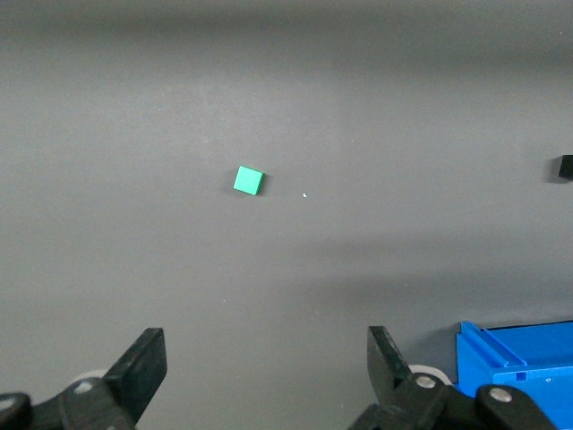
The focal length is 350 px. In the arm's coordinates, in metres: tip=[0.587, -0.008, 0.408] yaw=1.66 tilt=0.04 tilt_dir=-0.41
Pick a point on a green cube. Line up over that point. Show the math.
Green cube: at (247, 183)
Where the gripper would land: (287, 226)
Error right in the image ≈ -0.060 m
Error up in the image ≈ 0.073 m
Image right, in the arm's axes = (cos(yaw), sin(yaw)) = (cos(1.66), sin(1.66)) = (-0.089, 0.996)
Image up, in the arm's axes = (-sin(yaw), cos(yaw)) = (-0.996, -0.089)
Move = error right × image right + error up × image up = -0.060 × (-0.089, 0.996) + 0.073 × (-0.996, -0.089) = (-0.067, -0.066) m
Target = tip + move = (0.587, -0.008) + (-0.067, -0.066) = (0.520, -0.074) m
Length of the move = √((-0.067)² + (-0.066)²) = 0.094 m
Lined up before the move (within 0.02 m)? 0.094 ≥ 0.02, so no
